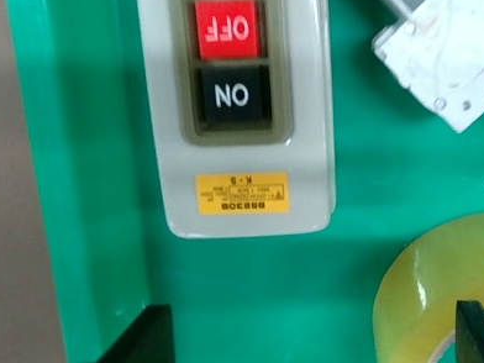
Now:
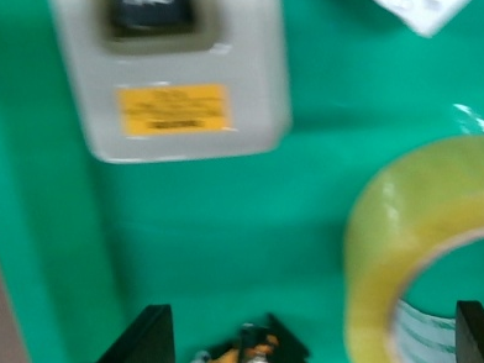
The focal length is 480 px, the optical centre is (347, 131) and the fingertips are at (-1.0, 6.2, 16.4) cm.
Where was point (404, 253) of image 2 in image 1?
[433, 323]
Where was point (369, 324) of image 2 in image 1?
out of view
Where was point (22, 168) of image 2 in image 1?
[90, 236]
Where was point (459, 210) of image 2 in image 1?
out of view
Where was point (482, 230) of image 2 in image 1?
out of view
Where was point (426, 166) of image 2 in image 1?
[453, 240]
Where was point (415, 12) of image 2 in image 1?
[450, 111]
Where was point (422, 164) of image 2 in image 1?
[450, 239]
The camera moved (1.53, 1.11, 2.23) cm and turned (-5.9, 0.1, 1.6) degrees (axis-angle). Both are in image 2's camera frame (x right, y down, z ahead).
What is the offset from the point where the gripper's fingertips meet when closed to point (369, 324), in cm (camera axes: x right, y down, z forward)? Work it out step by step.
In image 1: out of view, so can't triangulate
Depth ≈ 16.8 cm
Right of the camera = (x − centre x) × depth / focal length = (369 − 347) × 16.8 / 480 = 0.8 cm
Down from the camera = (y − centre y) × depth / focal length = (324 − 131) × 16.8 / 480 = 6.8 cm
Offset = (right, down, depth) − fingertips = (0.8, 6.8, 16.8) − (-1.0, 6.2, 16.4) = (1.8, 0.6, 0.4) cm
If I closed now, would that point be between the fingertips? yes
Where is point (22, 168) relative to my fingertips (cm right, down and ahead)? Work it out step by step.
In image 1: (90, 236)
Lens distortion: small
Without the rotation = (90, 236) rotated by (5.9, -0.1, -1.6) degrees = (96, 192)
Disparity in x = 96 − 22 = 74 px
Pixels from centre = 96 − 347 = -251 px
Depth = (focal length × move right − pixels from centre × move ahead) / disparity = (480 × 1.53 − (-251) × 2.23) / 74 = (734.4 − (-559.73)) / 74 = 1294.13 / 74 = 17.5 cm
Right of the camera = (x − centre x) × depth / focal length = (22 − 347) × 17.5 / 480 = -11.8 cm
Down from the camera = (y − centre y) × depth / focal length = (168 − 131) × 17.5 / 480 = 1.3 cm
Offset = (right, down, depth) − fingertips = (-11.8, 1.3, 17.5) − (-1.0, 6.2, 16.4) = (-10.8, -4.9, 1.1) cm
If I closed now, would that point be between the fingertips? no
